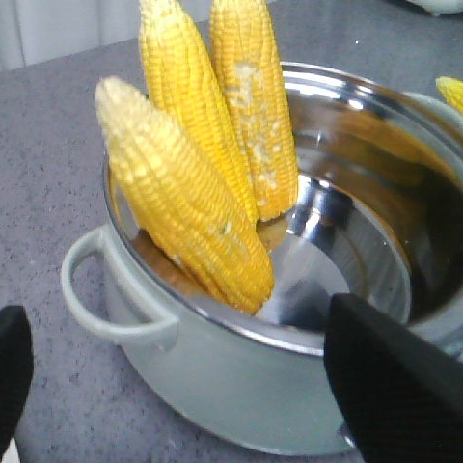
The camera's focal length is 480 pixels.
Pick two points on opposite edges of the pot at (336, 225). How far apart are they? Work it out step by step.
Real span: about 25.8 cm
Edges: (141, 375), (459, 132)
Apparent span = sqrt((459 - 141)^2 + (375 - 132)^2) = 400 px
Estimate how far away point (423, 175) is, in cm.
32.6
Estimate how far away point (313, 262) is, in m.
0.38
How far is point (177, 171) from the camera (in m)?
0.21
